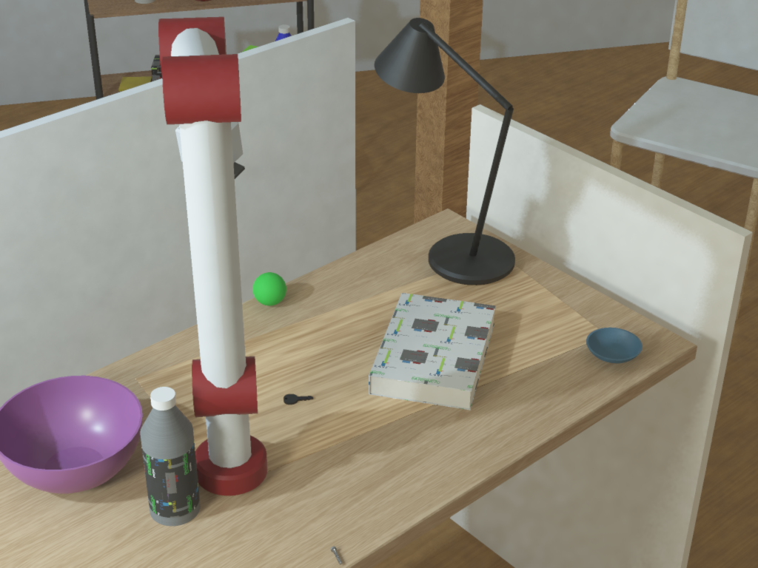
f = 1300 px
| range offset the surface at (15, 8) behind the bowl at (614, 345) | 8 ft |
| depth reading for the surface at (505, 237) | 8 ft |
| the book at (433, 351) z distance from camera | 6 ft |
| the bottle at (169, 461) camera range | 5 ft |
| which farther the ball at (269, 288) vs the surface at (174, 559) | the ball at (269, 288) |
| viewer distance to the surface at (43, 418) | 6 ft |
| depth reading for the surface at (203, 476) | 6 ft |
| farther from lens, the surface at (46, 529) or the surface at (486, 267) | the surface at (486, 267) |
